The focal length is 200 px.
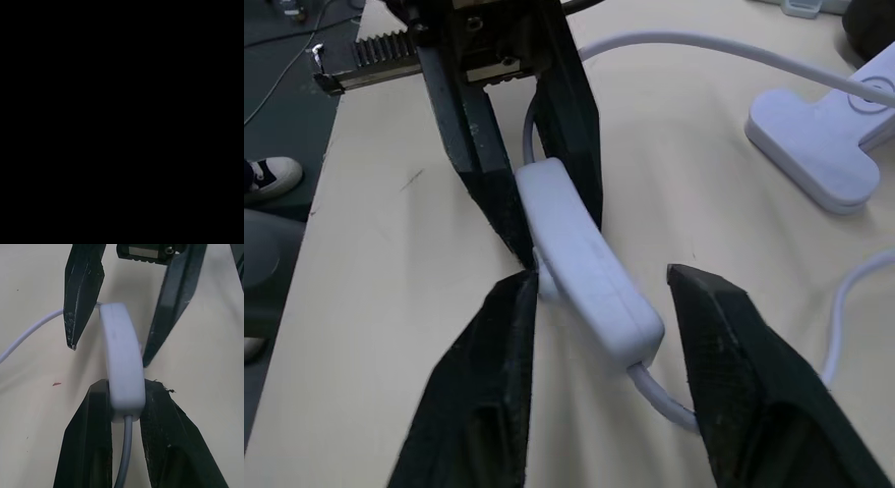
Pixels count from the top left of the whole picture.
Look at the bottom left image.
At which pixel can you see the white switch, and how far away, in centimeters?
[121, 366], 7.8 centimeters

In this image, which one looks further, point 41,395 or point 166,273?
point 41,395

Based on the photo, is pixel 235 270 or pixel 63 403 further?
pixel 235 270

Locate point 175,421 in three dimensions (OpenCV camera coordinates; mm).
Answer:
(18, 18, 68)

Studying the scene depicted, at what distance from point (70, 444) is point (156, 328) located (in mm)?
60

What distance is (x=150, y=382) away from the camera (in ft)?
0.273

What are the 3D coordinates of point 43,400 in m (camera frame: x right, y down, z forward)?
(-0.063, 0.027, 0.154)

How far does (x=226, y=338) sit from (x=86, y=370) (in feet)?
0.436

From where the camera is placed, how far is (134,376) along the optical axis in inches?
3.01

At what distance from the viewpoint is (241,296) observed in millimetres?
228

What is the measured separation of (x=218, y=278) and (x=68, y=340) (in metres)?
0.224

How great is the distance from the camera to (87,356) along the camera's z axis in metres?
0.181

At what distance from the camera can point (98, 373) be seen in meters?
0.170

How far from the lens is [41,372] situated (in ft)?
0.558

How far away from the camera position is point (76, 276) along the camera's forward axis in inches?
4.08

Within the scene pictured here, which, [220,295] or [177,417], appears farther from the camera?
[220,295]

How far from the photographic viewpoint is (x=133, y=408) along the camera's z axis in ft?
0.244

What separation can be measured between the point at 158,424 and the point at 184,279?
0.215 ft
